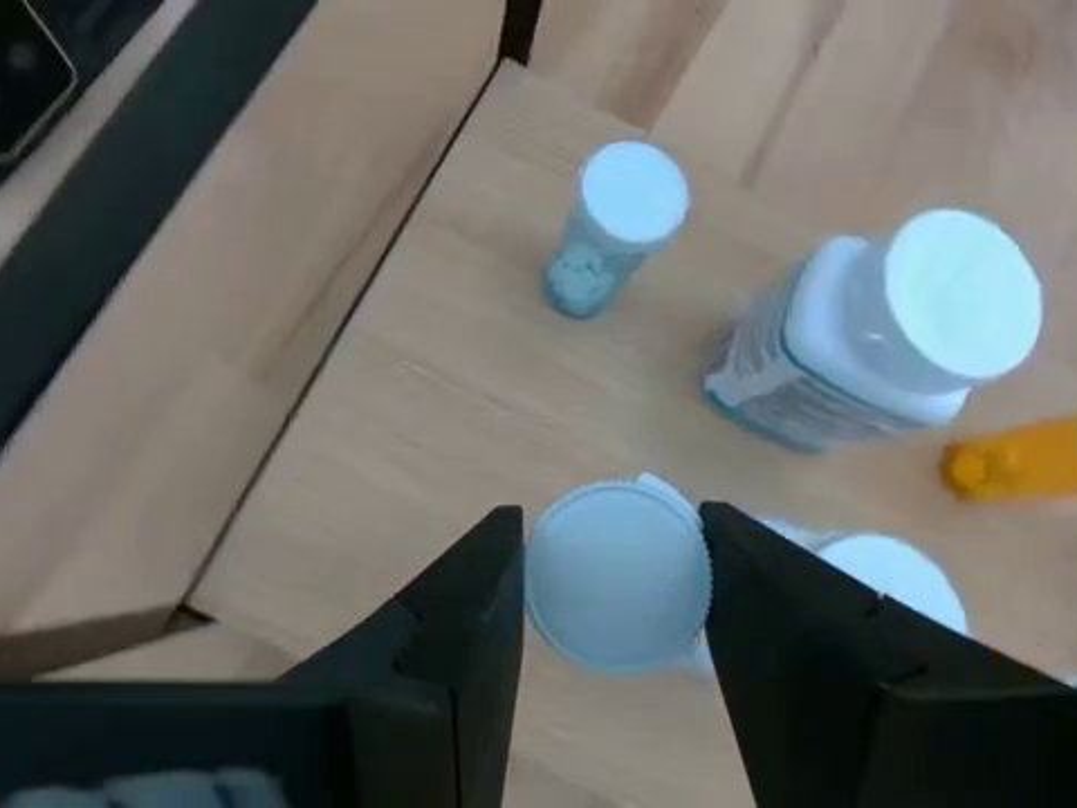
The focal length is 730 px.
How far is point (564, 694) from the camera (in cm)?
20.5
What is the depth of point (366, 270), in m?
0.266
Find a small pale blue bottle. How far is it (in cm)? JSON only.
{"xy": [627, 221], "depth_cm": 16.9}
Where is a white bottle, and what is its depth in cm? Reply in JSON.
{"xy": [900, 322], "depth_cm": 15.2}
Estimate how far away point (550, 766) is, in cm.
20.0
